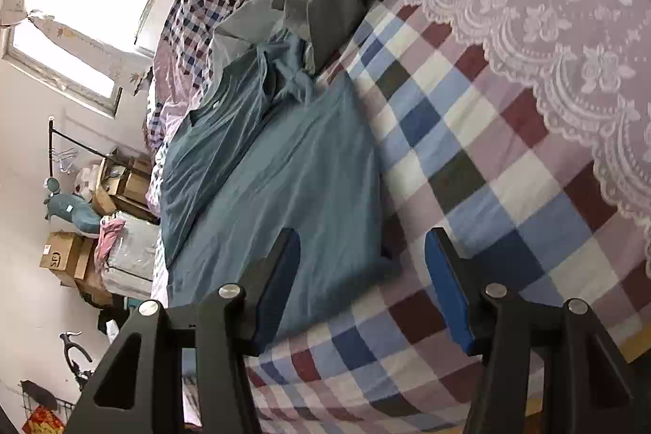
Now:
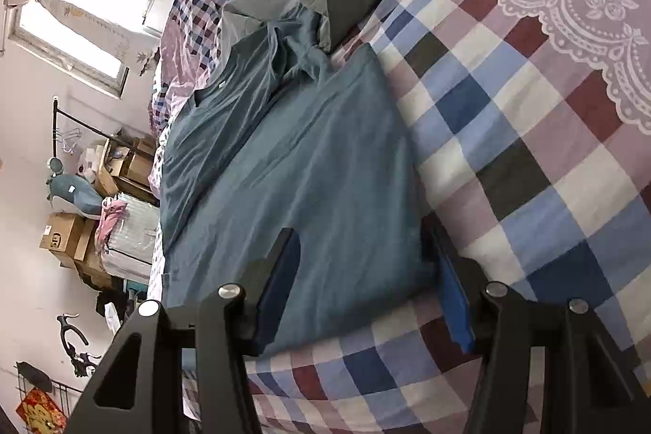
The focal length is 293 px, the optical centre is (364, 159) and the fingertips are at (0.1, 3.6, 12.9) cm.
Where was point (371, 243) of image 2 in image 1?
[348, 238]
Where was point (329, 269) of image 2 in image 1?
[317, 260]
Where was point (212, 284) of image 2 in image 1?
[214, 288]
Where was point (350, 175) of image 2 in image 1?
[333, 184]
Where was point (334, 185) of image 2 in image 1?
[320, 193]
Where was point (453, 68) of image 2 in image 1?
[413, 92]
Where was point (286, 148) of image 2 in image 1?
[280, 163]
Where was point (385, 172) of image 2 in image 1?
[359, 181]
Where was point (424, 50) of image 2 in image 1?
[391, 76]
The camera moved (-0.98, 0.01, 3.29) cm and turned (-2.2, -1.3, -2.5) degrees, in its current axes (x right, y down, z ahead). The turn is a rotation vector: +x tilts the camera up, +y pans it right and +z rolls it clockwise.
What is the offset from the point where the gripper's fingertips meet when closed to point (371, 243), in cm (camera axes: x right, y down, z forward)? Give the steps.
Match in image 1: (348, 238)
Lens distortion: small
Corrected for the turn = (348, 238) rotated by (2.2, 1.3, 2.5) degrees = (352, 225)
Parallax in x = 352 − 371 = -19 px
Pixels from centre = 352 − 364 = -12 px
Depth = (focal length × move right − pixels from centre × move ahead) / parallax = (293 × (-0.98) − (-12) × 3.29) / (-19) = (-287.14 − (-39.48)) / (-19) = -247.66 / (-19) = 13.0 cm
Right of the camera = (x − centre x) × depth / focal length = (371 − 364) × 13.0 / 293 = 0.3 cm
Down from the camera = (y − centre y) × depth / focal length = (243 − 159) × 13.0 / 293 = 3.7 cm
Offset = (right, down, depth) − fingertips = (0.3, 3.7, 13.0) − (0.1, 3.6, 12.9) = (0.2, 0.1, 0.1) cm
Between the fingers? yes
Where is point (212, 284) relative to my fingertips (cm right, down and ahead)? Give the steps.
Match in image 1: (214, 288)
Lens distortion: too large to triangulate
Depth ≈ 25.4 cm
Right of the camera ≈ -15.8 cm
Down from the camera ≈ 13.0 cm
Offset = (right, down, depth) − fingertips = (-15.8, 13.0, 25.4) − (0.1, 3.6, 12.9) = (-15.9, 9.4, 12.5) cm
Between the fingers? no
